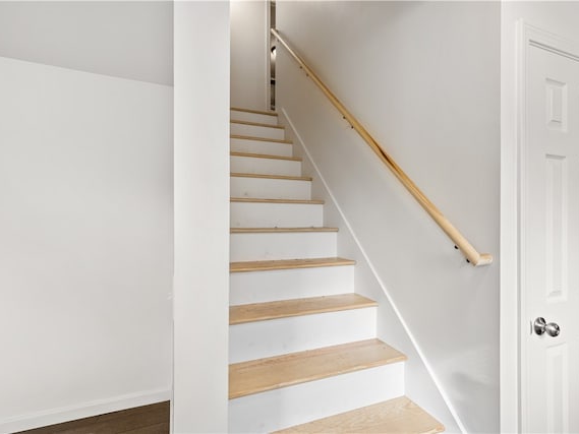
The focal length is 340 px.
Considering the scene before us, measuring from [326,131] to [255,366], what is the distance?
65.6 inches

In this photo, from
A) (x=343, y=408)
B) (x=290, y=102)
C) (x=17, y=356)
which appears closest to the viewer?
(x=343, y=408)

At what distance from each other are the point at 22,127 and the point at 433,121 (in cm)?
246

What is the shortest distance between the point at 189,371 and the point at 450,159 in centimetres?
132

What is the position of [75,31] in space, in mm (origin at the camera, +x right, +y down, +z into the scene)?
(-1312, -1142, 2068)

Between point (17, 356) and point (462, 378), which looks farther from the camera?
point (17, 356)

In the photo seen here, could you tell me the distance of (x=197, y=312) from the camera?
1080 mm

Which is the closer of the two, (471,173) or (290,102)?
(471,173)

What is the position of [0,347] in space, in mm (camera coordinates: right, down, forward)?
(-1809, 815, 2108)

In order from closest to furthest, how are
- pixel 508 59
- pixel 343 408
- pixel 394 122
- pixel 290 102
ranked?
pixel 508 59 < pixel 343 408 < pixel 394 122 < pixel 290 102

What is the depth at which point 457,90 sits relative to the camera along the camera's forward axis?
1436 mm

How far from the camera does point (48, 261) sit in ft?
7.33

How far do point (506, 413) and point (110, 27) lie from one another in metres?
2.86

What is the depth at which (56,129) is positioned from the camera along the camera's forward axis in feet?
7.38

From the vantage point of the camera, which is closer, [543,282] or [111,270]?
[543,282]

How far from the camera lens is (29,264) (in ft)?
7.17

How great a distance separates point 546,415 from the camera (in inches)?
54.2

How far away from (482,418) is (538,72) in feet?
4.51

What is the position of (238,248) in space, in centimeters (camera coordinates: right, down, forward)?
(-30, 19, 200)

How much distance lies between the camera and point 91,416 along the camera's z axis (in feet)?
7.53

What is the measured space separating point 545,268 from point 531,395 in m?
0.50

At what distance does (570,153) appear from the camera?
1.43 m

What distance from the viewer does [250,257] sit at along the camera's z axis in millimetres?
2041
